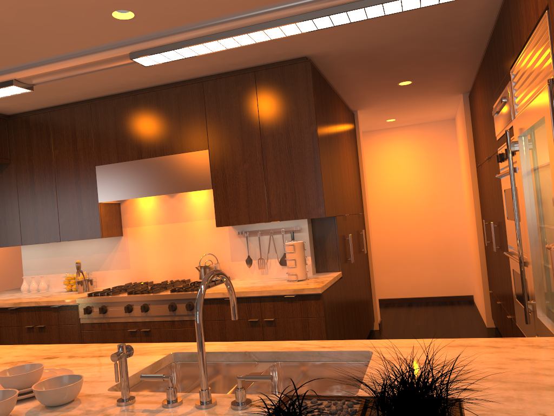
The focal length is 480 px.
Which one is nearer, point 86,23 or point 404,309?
point 86,23

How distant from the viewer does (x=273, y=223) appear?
398 cm

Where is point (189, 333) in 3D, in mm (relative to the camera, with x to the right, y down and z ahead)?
(-640, 915, 3492)

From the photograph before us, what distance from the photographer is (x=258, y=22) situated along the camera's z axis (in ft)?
3.68

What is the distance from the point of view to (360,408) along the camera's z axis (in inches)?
39.3

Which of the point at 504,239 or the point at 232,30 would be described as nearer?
the point at 232,30

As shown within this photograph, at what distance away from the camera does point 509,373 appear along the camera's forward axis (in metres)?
1.28

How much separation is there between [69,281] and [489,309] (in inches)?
170

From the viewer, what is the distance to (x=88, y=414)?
1.27m

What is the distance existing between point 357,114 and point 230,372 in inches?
174

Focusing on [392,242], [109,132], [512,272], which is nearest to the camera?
[512,272]

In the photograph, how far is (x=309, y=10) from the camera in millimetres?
1085

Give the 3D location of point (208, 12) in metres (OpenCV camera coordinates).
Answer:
(-0.39, -1.11, 2.72)

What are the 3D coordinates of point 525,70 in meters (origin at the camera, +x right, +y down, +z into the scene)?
(1.27, -0.70, 2.46)

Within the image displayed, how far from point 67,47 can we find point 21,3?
0.61 m

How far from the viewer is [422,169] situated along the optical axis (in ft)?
23.0

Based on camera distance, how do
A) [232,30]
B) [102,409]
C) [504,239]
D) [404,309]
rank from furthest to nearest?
[404,309], [504,239], [102,409], [232,30]

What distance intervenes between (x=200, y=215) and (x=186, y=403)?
2956 mm

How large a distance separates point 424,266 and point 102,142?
4.85 meters

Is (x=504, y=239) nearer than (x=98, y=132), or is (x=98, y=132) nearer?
(x=504, y=239)

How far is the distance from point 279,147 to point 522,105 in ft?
5.50

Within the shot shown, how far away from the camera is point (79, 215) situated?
4194mm

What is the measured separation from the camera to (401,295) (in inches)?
279
